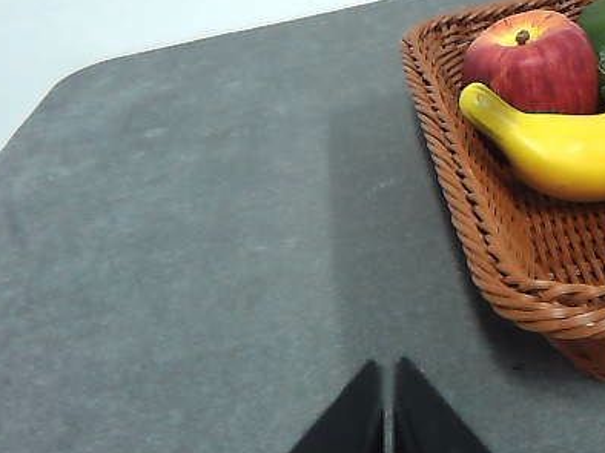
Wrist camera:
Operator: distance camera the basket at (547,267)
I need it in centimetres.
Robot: roughly 29.3 centimetres
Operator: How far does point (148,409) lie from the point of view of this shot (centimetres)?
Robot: roughly 30.4 centimetres
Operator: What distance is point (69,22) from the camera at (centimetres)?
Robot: roughly 70.4 centimetres
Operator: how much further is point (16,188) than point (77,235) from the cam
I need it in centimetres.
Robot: roughly 7.9 centimetres
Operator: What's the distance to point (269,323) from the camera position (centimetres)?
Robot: roughly 32.9 centimetres
